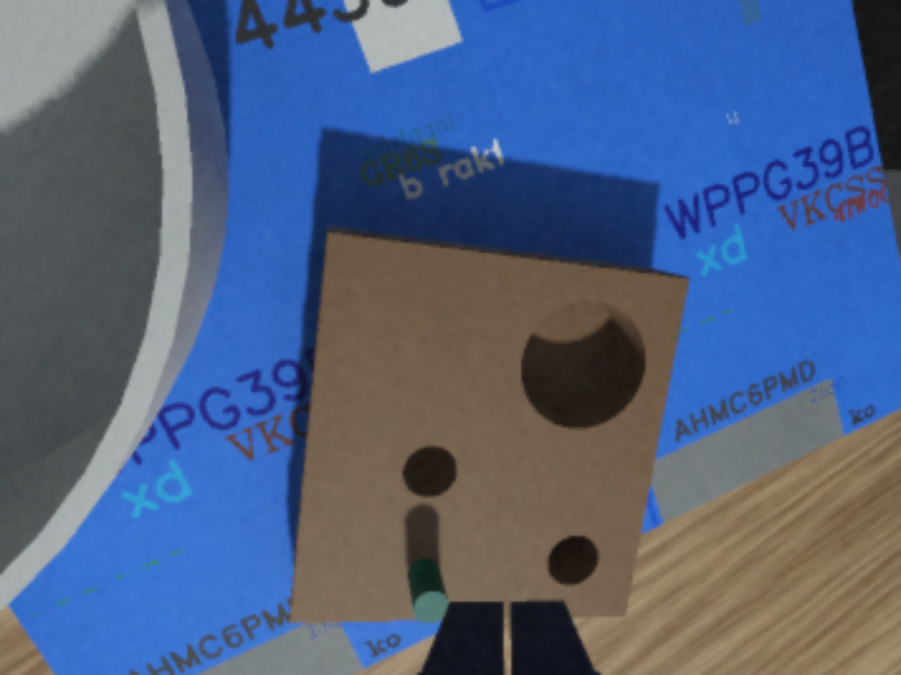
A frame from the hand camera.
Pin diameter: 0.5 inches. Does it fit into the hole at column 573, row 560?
Yes
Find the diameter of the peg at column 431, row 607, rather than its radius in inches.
0.4
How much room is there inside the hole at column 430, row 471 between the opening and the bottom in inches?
0.5
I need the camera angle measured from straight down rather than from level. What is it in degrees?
15
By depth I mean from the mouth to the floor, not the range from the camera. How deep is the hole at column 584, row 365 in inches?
0.9
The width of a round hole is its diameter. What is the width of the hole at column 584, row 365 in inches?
1.7
